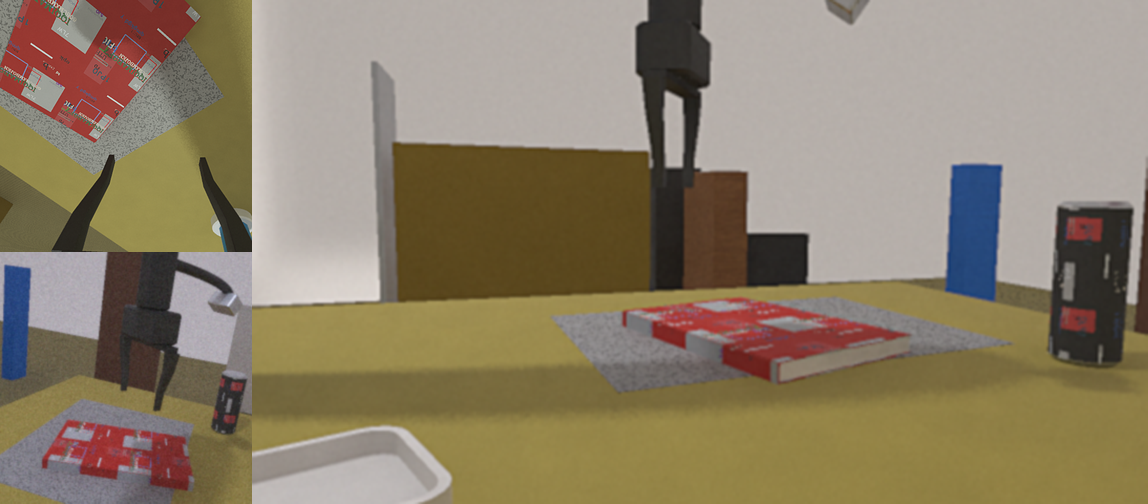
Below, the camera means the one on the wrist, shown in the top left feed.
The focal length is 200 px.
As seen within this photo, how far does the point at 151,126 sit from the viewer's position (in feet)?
1.065

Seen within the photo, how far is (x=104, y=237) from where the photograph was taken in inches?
75.85

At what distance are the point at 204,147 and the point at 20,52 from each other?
0.977 ft

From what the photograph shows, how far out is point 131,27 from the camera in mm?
231

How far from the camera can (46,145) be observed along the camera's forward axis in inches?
15.06

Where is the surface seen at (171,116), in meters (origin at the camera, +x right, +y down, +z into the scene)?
(0.070, -0.015, 0.308)

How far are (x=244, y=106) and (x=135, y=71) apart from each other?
6.58 inches

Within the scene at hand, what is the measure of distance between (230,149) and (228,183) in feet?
0.285

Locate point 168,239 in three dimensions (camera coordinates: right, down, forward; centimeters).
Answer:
(11.2, 29.6, 52.1)

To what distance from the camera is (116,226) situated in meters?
0.514

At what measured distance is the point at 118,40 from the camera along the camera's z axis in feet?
0.792

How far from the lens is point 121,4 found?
22.0cm

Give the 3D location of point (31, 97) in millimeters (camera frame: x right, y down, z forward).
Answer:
(-132, -40, 307)

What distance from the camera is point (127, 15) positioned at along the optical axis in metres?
0.225

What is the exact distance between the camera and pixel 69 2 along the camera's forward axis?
8.98 inches
